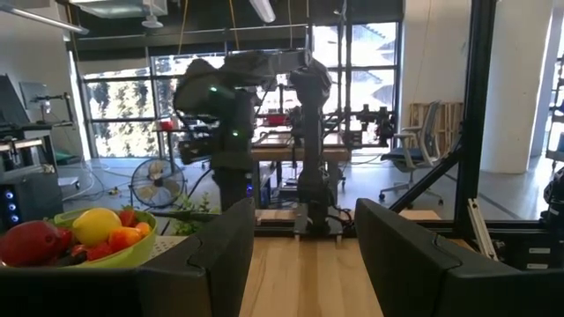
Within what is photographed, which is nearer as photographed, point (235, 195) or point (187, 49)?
point (235, 195)

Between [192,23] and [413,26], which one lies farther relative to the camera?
[192,23]

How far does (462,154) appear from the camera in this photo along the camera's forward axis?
2.174 ft

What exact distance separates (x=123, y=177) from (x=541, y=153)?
5.965 m

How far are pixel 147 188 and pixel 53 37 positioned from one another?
128.62 inches

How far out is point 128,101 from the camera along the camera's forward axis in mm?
4799

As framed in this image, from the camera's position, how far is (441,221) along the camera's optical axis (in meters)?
0.751

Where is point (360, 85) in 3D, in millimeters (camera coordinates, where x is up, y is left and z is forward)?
(1139, -1163, 4302)

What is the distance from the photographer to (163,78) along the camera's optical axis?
184.24 inches

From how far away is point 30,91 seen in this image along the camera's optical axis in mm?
3363

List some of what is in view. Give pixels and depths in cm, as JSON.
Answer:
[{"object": "fruit", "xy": [97, 226], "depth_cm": 30.8}]

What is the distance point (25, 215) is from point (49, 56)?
9.373 feet

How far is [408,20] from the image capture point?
4.030 m

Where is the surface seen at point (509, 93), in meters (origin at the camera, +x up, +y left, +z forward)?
(0.868, -2.893, 3.626)

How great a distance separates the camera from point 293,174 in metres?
3.410

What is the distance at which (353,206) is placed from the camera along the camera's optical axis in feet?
9.808

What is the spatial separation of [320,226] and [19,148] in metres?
3.610
